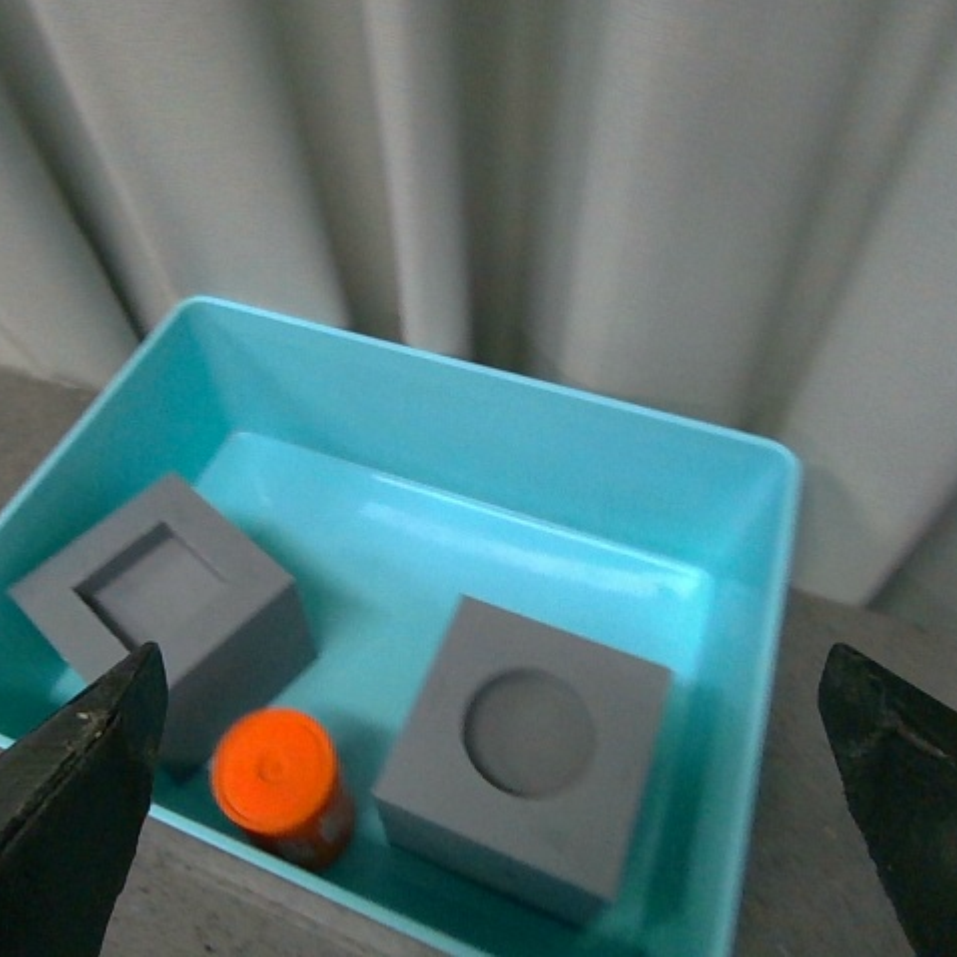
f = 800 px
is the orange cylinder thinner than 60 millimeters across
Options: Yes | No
Yes
